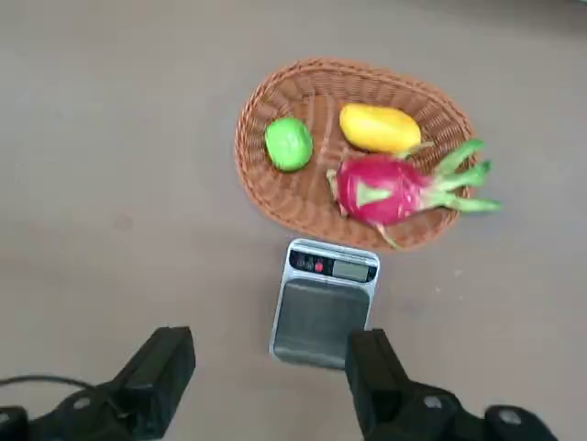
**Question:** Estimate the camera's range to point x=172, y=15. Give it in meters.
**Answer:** 0.549

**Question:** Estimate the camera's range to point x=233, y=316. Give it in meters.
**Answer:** 0.599

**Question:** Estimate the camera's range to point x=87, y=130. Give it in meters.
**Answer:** 0.572

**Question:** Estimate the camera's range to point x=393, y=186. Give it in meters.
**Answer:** 0.445

